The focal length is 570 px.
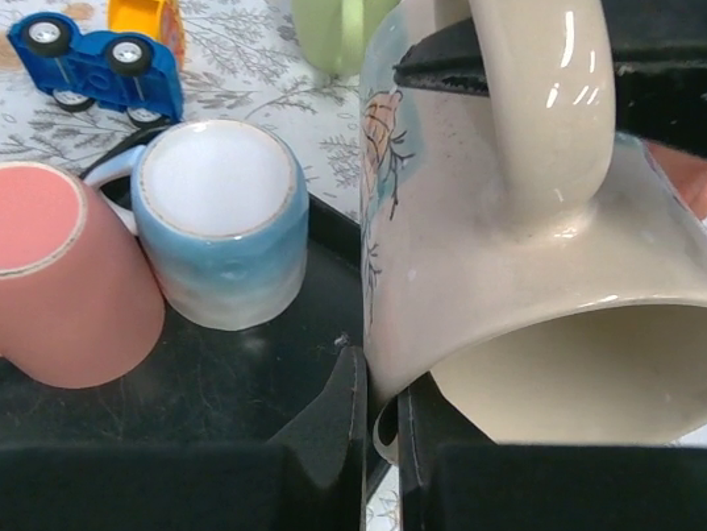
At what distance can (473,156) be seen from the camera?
0.119 meters

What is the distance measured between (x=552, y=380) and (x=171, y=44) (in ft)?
1.137

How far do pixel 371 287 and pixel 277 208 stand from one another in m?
0.152

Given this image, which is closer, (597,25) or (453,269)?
(597,25)

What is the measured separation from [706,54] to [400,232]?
0.212 ft

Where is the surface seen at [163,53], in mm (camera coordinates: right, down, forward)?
(-114, -129, 357)

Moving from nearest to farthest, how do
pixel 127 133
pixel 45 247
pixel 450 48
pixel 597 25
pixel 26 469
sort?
pixel 26 469 → pixel 597 25 → pixel 450 48 → pixel 45 247 → pixel 127 133

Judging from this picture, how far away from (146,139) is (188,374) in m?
0.152

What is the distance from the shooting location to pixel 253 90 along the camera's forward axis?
0.422 metres

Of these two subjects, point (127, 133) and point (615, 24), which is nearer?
point (615, 24)

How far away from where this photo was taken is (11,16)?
428mm

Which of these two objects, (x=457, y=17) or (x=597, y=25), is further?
(x=457, y=17)

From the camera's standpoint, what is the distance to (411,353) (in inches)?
4.18

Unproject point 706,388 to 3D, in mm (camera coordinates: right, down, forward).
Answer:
(87, 30, 132)

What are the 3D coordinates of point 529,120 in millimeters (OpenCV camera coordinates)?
(27, -22, 86)

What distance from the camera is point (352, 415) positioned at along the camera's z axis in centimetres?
9.5

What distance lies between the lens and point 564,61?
0.083 meters

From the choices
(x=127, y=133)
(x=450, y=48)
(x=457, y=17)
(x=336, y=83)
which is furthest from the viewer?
(x=336, y=83)

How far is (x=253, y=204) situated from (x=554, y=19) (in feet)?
0.657

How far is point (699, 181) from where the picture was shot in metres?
0.355

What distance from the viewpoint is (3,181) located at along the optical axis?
243mm

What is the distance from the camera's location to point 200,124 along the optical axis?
0.286m

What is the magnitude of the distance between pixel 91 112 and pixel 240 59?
11.2 cm
